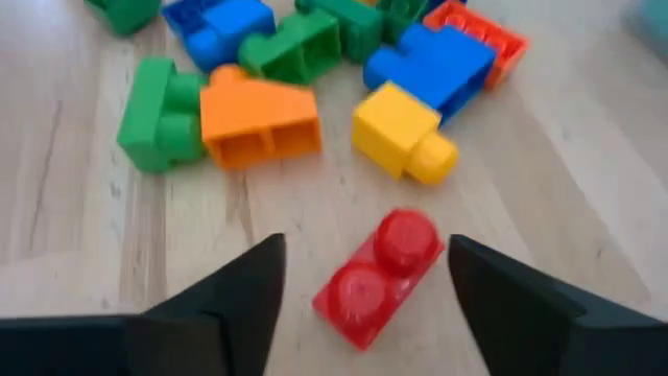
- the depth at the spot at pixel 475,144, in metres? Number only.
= 0.203
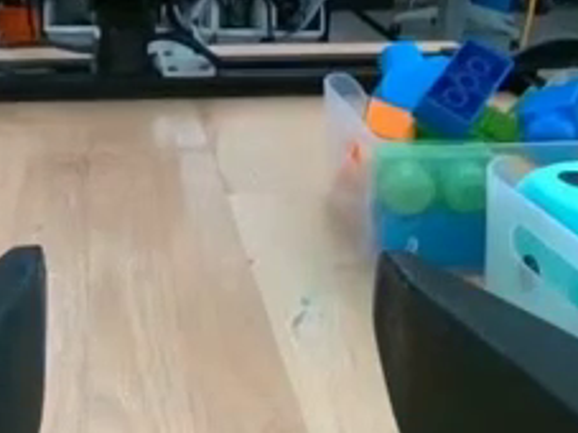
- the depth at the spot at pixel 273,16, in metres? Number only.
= 2.356
